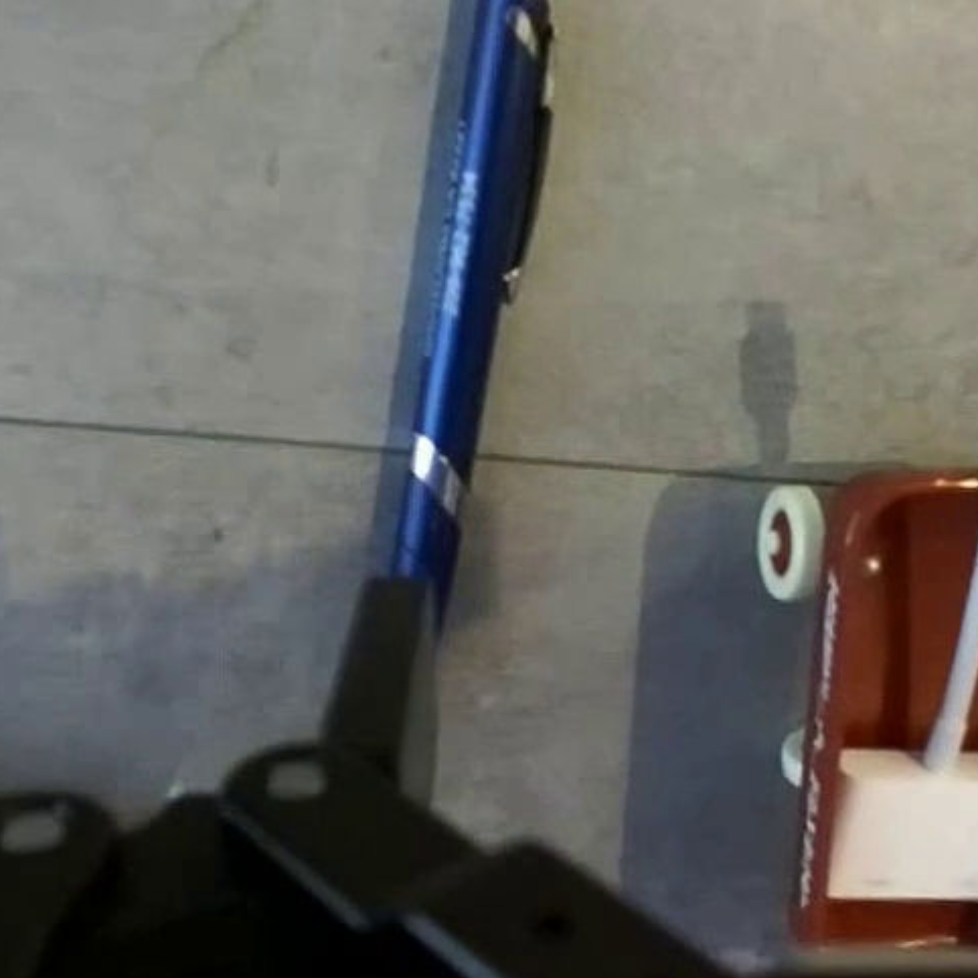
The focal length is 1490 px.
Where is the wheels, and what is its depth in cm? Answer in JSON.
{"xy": [792, 541], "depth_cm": 26.0}
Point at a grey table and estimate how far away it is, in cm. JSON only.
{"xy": [156, 128], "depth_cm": 23.2}
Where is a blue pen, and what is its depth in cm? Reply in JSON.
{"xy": [466, 231], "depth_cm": 23.8}
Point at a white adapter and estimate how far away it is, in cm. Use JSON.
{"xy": [932, 827], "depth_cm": 25.4}
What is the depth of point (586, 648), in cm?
27.7
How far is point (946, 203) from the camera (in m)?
0.26
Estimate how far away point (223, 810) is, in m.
0.11
